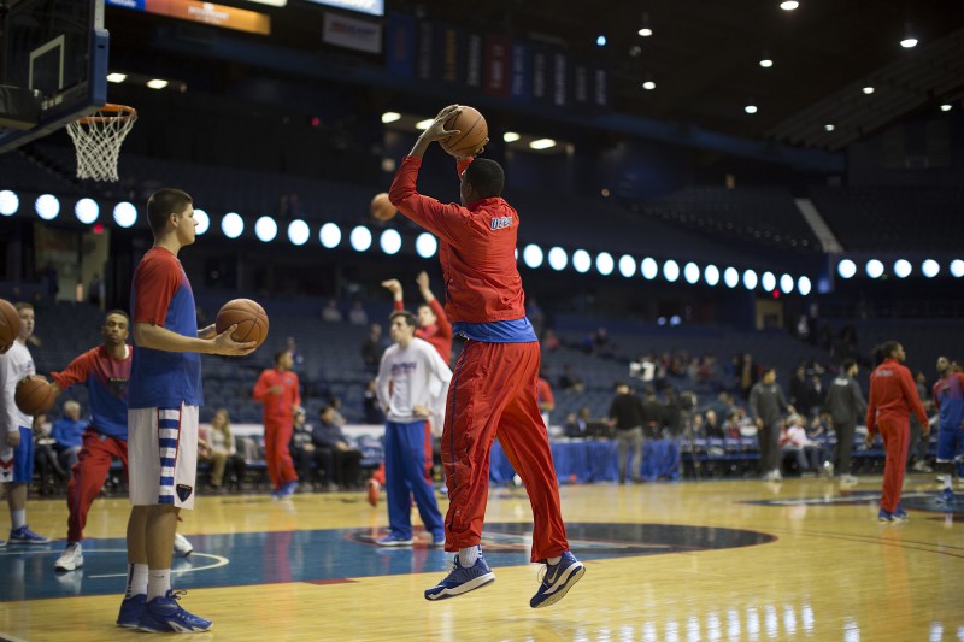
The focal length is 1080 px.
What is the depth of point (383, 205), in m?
9.30
